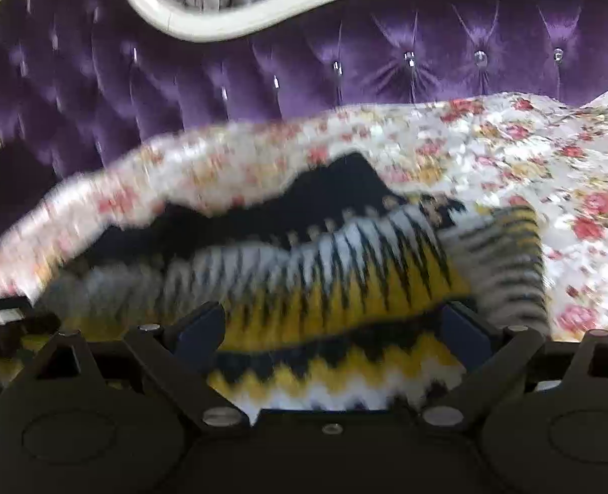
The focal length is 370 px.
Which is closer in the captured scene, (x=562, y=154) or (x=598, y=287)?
(x=598, y=287)

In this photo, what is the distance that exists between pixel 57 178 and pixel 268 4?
505 millimetres

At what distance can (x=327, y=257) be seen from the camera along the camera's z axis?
21.5 centimetres

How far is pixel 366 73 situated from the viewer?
1.334ft

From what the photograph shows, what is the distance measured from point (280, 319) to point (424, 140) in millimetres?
226

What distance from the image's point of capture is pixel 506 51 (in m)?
0.324

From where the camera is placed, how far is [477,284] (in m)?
0.158

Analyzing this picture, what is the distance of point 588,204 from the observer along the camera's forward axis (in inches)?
7.89

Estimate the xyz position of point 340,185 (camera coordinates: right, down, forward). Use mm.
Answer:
(26, -44, 269)

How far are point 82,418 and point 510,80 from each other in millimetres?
443

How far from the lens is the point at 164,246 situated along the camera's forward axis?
282 mm

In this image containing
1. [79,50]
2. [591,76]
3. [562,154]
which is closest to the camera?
[562,154]

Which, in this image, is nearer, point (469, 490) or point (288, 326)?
point (469, 490)

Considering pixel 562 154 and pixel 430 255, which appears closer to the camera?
pixel 430 255

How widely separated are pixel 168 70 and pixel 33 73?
29.3 centimetres

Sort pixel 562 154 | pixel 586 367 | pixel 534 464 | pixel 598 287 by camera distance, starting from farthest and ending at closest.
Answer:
pixel 562 154 → pixel 598 287 → pixel 586 367 → pixel 534 464

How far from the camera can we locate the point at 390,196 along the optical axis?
0.244 meters

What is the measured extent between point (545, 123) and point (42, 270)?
0.543 m

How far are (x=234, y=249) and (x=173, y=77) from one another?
41.5cm

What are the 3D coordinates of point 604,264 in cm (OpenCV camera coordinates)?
(17.1, 1.4, 16.5)

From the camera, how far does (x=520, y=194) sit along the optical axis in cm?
23.1

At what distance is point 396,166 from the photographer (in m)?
0.305

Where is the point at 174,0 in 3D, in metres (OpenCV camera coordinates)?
(-0.217, -0.388, 0.482)
